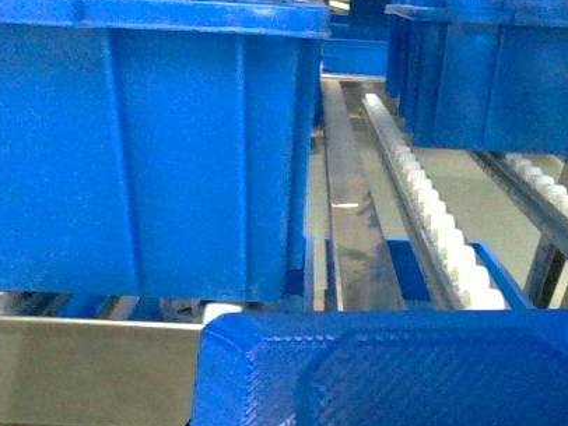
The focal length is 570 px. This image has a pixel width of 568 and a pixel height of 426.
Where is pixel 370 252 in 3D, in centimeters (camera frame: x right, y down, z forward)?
(5.7, 2.6, 37.3)

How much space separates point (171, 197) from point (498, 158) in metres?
0.57

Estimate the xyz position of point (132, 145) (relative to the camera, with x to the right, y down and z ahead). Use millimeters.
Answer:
(-79, -34, 306)

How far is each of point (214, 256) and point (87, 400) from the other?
0.10 m

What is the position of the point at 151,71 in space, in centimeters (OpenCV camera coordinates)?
(-6.4, -6.8, 29.0)

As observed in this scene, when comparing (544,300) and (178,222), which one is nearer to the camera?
(178,222)

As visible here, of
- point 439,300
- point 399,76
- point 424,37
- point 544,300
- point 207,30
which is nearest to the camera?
point 207,30

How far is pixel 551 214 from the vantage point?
572mm

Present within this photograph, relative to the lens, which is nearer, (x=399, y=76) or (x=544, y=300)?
(x=399, y=76)

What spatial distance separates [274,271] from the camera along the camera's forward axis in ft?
1.09

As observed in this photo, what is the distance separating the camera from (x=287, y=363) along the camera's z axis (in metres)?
0.07

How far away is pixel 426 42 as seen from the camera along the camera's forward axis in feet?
2.31

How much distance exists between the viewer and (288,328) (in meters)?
0.07

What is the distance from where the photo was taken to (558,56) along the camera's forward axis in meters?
0.69

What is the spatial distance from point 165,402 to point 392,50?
2.677ft

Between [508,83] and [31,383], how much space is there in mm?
637

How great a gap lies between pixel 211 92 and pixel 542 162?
72.5cm

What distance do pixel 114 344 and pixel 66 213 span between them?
0.09 meters

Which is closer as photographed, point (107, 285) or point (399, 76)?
point (107, 285)

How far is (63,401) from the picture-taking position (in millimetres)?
290

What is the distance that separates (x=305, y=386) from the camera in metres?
0.07

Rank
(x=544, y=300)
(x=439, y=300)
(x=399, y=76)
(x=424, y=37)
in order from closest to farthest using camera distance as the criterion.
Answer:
(x=439, y=300)
(x=424, y=37)
(x=399, y=76)
(x=544, y=300)

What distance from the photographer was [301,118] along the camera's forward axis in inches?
12.23
